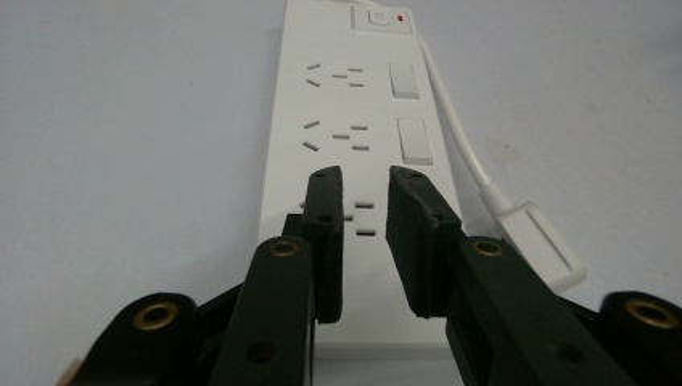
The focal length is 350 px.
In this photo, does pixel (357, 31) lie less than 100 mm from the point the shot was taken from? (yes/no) No
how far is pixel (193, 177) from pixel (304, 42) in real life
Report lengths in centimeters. 10.1 cm
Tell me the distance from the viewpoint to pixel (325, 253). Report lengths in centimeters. 7.9 cm
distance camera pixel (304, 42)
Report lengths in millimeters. 205 mm
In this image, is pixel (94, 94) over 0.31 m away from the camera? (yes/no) No
